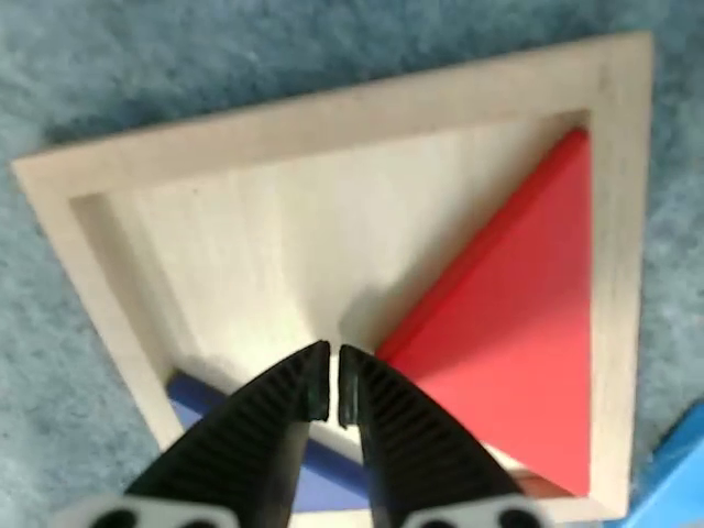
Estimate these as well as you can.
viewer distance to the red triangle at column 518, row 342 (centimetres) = 10.8
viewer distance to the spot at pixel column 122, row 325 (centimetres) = 11.5
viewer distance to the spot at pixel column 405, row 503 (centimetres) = 7.9
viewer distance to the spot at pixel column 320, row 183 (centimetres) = 10.2
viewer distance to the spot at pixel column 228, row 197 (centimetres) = 10.5
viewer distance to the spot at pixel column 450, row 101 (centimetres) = 8.7
